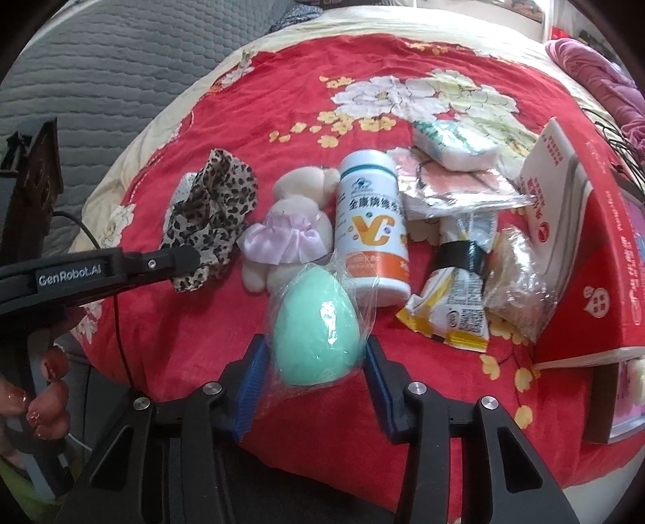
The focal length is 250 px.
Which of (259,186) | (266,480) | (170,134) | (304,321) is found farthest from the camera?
(170,134)

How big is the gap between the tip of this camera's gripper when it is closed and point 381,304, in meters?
0.05

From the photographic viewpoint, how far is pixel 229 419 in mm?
65

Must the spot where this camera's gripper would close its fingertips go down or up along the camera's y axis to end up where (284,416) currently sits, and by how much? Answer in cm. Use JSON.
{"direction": "down", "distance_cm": 4.8}

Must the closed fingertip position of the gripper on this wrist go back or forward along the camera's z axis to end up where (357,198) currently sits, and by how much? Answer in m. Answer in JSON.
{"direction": "forward", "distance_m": 0.023}

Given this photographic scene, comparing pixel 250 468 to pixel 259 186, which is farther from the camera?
pixel 259 186

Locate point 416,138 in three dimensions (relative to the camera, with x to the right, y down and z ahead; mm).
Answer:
(93, -129, 196)

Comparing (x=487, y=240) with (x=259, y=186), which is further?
(x=259, y=186)

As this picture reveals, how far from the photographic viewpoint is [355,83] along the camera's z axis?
0.981 ft

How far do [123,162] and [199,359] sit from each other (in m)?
0.50

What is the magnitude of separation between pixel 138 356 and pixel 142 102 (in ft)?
2.19

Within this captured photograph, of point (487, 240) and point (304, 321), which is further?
point (487, 240)

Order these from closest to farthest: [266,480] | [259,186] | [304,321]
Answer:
[304,321]
[266,480]
[259,186]

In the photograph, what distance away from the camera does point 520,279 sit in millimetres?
113

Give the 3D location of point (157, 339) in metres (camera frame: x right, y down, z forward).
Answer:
(-0.139, 0.055, 0.180)

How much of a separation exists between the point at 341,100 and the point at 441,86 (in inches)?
6.26

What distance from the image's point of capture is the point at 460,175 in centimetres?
15.9

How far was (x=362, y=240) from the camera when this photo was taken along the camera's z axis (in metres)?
0.14

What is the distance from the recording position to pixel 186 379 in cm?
15.1

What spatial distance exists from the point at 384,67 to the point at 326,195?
34.5cm

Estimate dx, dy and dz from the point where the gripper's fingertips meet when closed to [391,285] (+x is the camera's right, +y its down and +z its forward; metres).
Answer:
(0.039, -0.031, 0.003)

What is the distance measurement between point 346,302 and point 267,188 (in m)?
0.16

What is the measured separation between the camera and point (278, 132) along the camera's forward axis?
0.27 meters

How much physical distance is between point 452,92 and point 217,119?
0.37 metres

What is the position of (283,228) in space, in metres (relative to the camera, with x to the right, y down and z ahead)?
(-0.022, -0.031, 0.159)

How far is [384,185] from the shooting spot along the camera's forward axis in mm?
153

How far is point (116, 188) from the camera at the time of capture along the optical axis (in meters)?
0.33
